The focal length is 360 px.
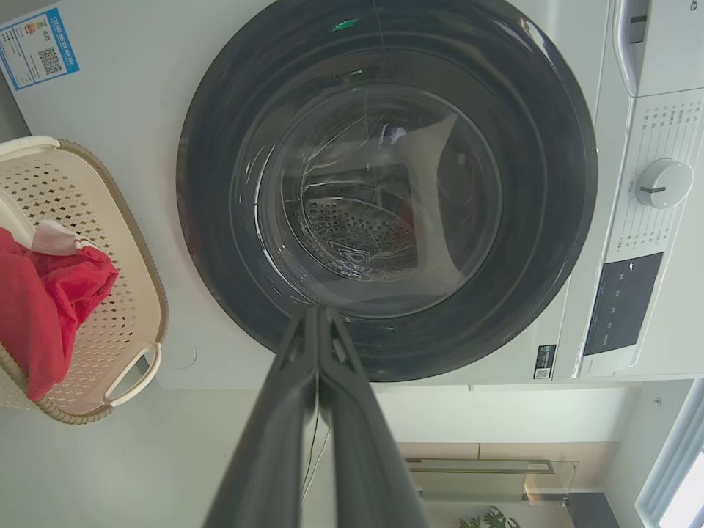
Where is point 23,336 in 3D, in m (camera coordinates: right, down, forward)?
(-0.255, 0.057, 0.256)

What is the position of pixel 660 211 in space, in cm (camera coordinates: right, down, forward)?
(31.2, -5.3, 38.2)

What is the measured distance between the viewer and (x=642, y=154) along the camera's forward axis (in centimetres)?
35.6

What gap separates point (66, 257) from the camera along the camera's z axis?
1.015 feet

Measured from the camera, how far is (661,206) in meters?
0.371

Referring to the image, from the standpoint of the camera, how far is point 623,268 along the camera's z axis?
412 mm

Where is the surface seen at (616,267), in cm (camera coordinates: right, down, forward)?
(28.5, 0.4, 41.1)

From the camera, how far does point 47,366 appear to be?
25.7 centimetres

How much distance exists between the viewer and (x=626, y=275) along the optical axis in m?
0.415

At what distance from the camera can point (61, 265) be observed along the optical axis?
0.994 ft

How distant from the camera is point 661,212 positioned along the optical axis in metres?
0.383

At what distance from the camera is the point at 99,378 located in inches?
14.87
